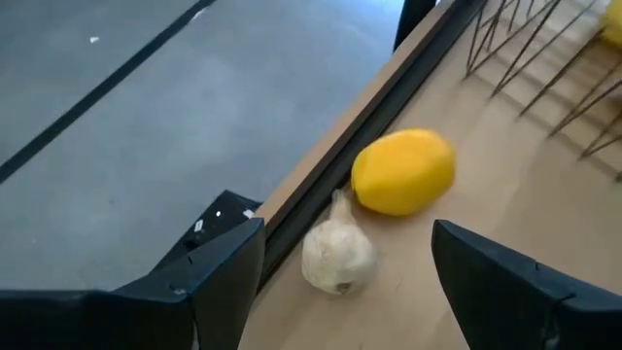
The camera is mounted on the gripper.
In top-left-origin pixel coordinates, would checking whether the y of the lemon is below the y of the white garlic bulb numerically return true? yes
Which edge of the image, left or right, is the gripper closer to than the lemon is? left
